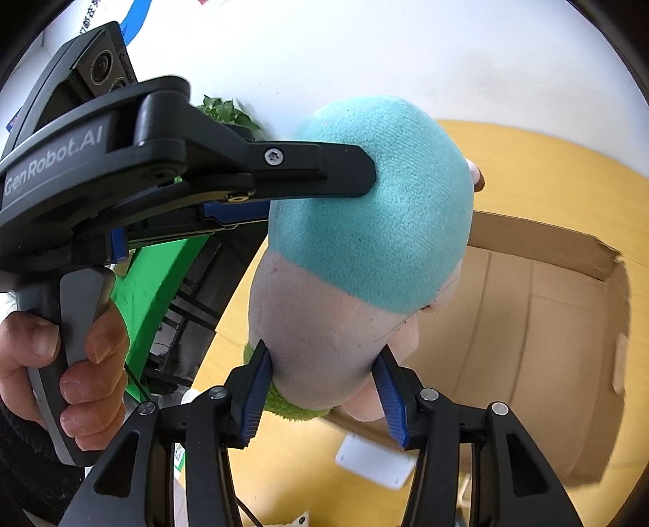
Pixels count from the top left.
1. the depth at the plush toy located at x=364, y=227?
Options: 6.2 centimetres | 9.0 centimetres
9.0 centimetres
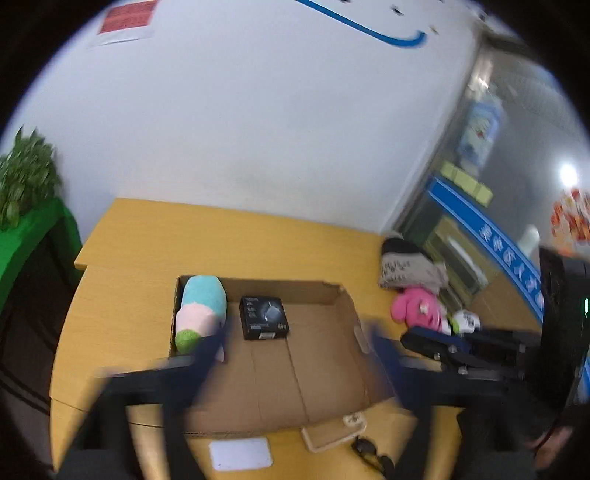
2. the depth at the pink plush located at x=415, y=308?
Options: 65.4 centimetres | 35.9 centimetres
65.4 centimetres
